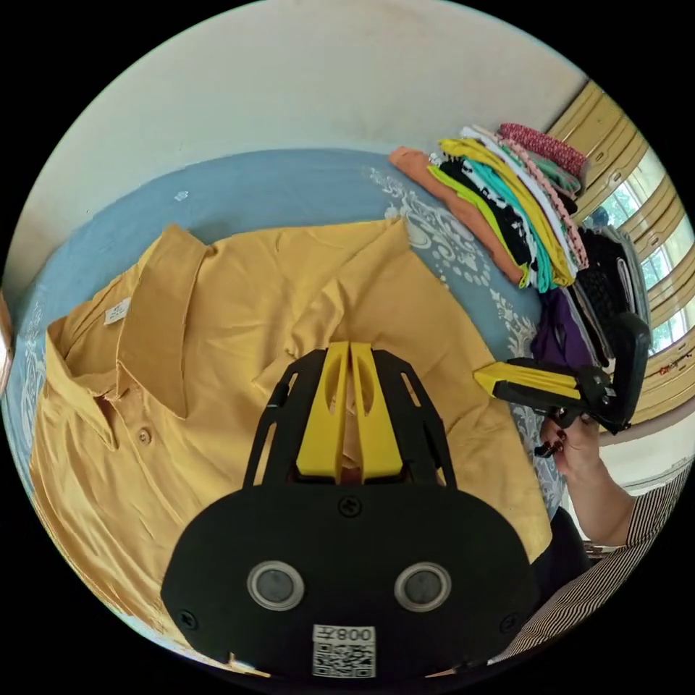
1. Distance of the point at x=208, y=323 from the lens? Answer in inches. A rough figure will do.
5 inches.
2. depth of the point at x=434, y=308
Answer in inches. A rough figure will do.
8 inches.
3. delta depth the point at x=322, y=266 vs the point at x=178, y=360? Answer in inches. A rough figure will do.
2 inches.
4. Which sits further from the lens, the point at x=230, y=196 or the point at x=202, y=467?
The point at x=230, y=196.
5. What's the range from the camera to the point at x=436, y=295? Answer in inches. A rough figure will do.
8 inches.
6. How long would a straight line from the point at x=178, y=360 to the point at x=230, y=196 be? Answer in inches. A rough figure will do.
9 inches.
